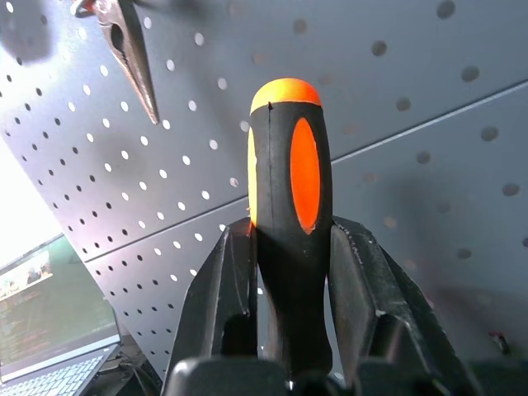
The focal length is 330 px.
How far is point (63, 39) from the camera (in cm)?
21.5
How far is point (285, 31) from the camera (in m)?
0.162
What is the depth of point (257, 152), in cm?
9.1
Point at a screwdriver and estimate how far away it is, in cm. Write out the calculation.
Pixel: (289, 223)
Opposite edges: (288, 78), (294, 376)
Apparent span = √((294 − 288)² + (376 − 78)²) = 298 px
Real span ≈ 8.3 cm
Distance from the camera = focal length × real span / apparent span = 330 × 8.3 / 298 = 9.2 cm
